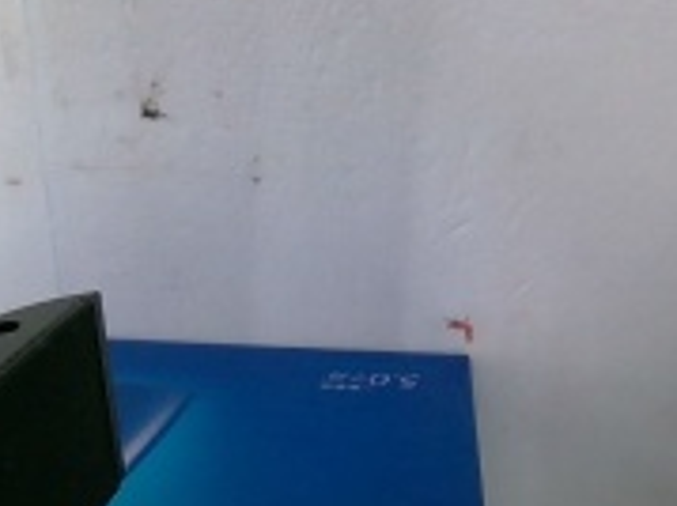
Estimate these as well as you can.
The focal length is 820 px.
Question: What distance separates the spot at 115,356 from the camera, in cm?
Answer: About 30.0 cm

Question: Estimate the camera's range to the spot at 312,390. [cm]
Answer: About 27.1 cm

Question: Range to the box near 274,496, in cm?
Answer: About 20.8 cm

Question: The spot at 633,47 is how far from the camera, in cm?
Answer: About 27.4 cm

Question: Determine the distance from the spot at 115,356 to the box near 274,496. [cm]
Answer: About 11.4 cm

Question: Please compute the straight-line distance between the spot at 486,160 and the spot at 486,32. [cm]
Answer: About 4.3 cm

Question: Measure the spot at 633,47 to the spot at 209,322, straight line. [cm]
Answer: About 18.0 cm

